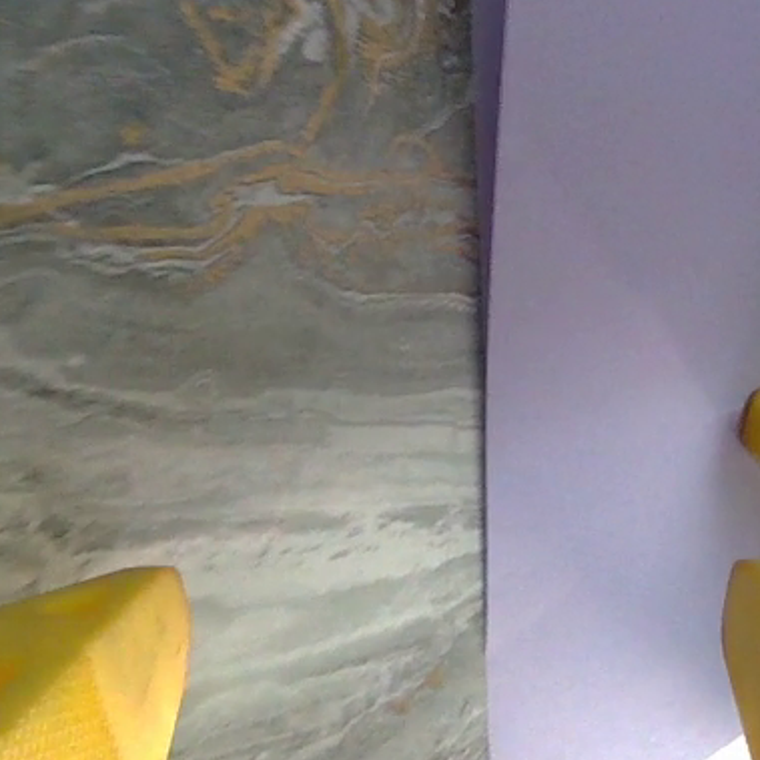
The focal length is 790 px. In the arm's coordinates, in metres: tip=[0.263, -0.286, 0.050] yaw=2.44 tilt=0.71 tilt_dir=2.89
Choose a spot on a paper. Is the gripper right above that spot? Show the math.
Paper: at (674, 15)
Going straight down, the gripper lands at: (313, 513)
Error right in the picture ≈ 0.078 m
Error up in the picture ≈ 0.081 m
Picture right, in the arm's axes = (cos(yaw), sin(yaw)) = (cos(2.44), sin(2.44)) = (-0.764, 0.645)
Picture up, in the arm's axes = (-sin(yaw), cos(yaw)) = (-0.645, -0.764)
Move = error right · picture right + error up · picture up = 0.078 · (-0.764, 0.645) + 0.081 · (-0.645, -0.764) = (-0.112, -0.012) m
New position = tip + move = (0.263, -0.286) + (-0.112, -0.012) = (0.151, -0.298) m
Length of the move = √((-0.112)² + (-0.012)²) = 0.113 m
Lined up (within 0.02 m)? 0.113 ≥ 0.02, so no
